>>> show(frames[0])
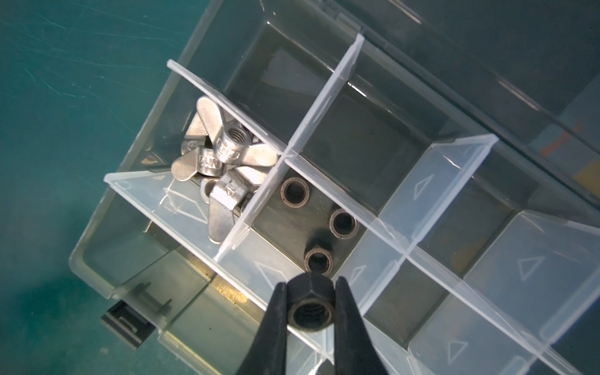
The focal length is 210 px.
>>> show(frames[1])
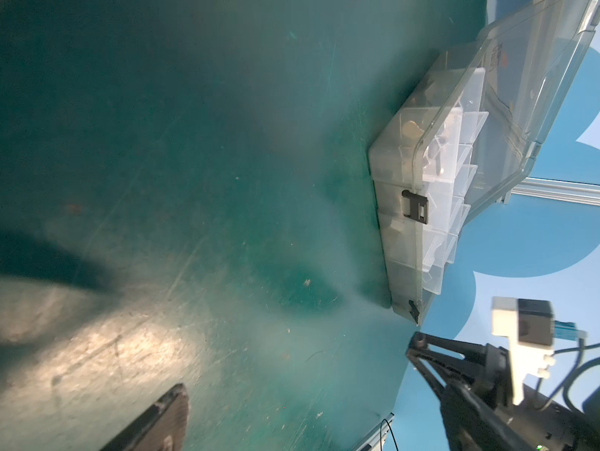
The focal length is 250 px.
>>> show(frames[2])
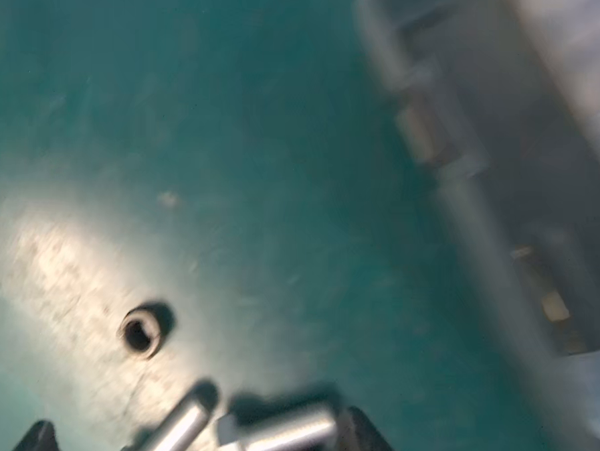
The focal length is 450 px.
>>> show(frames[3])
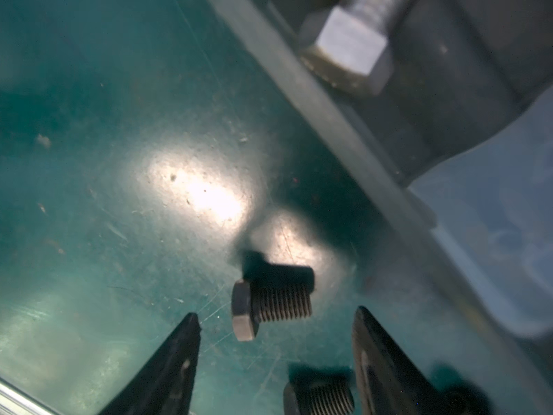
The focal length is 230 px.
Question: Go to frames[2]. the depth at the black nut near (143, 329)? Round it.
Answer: It's roughly 0.21 metres from the lens.

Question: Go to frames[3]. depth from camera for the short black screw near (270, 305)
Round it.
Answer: Its depth is about 0.10 metres.

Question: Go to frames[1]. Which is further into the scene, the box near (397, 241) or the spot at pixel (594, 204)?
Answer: The farther one is the spot at pixel (594, 204).

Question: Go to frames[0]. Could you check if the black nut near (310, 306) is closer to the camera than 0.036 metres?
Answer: No

